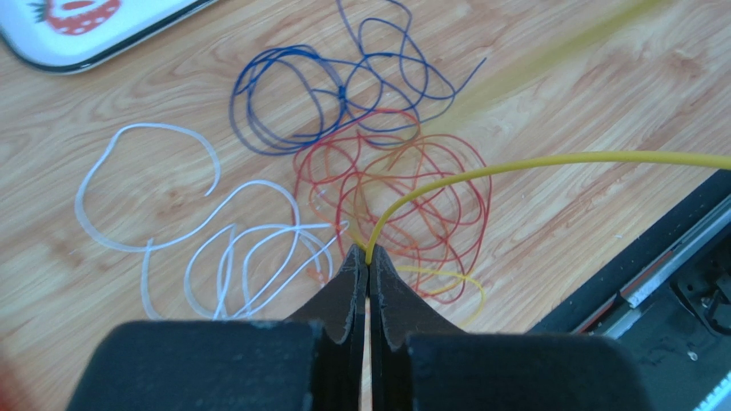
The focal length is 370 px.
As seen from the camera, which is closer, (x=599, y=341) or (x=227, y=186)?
(x=599, y=341)

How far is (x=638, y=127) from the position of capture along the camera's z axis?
392mm

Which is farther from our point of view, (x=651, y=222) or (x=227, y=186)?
(x=651, y=222)

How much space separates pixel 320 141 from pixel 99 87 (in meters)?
0.195

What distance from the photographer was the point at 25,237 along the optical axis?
0.959 feet

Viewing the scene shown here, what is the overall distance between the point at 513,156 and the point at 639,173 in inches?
5.61

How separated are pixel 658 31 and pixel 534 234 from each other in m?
0.286

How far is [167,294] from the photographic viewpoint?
30.2 cm

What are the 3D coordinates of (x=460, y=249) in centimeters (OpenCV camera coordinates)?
(8.3, 3.7, 34.4)

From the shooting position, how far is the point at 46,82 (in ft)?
1.021

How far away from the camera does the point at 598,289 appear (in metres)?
0.362

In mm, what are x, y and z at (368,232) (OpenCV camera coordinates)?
(-2, 21, 333)

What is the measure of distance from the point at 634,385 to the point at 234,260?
1.037 feet

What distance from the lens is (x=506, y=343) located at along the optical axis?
0.032m

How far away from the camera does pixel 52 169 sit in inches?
11.90

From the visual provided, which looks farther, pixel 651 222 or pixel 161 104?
pixel 651 222

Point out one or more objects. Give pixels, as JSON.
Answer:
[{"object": "yellow cable", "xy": [531, 163]}]

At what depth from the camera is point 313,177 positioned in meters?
0.333
